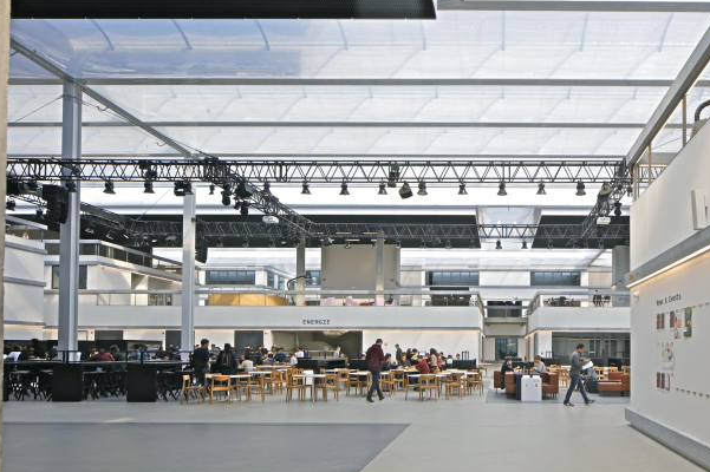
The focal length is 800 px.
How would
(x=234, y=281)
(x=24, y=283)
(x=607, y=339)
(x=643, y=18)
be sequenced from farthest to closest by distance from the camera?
(x=234, y=281) → (x=607, y=339) → (x=24, y=283) → (x=643, y=18)

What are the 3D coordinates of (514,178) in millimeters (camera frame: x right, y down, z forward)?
(4502, -1618, 22725)

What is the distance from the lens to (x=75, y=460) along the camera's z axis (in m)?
9.01

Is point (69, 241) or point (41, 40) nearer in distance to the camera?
point (41, 40)

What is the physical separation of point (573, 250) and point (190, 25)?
37.0 meters

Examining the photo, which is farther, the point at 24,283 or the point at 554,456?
the point at 24,283

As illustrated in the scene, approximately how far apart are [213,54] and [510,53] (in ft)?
19.4

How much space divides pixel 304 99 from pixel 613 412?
31.8 feet

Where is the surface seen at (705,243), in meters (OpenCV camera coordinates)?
(3.59, 0.08, 8.26)

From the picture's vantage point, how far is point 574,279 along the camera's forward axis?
58.9 metres

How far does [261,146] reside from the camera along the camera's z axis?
2327 centimetres

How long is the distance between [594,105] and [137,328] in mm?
23986

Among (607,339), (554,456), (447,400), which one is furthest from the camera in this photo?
(607,339)

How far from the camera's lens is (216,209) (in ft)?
112

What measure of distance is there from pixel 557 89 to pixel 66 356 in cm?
1256

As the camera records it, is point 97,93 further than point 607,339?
No

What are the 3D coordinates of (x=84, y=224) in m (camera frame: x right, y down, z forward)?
(-11.43, -0.47, 33.96)

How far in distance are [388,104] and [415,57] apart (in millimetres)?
3140

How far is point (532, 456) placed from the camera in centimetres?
952

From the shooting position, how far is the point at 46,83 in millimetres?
18778

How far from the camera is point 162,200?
32.3 metres

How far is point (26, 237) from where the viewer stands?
28.2m

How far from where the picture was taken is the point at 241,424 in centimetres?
1305
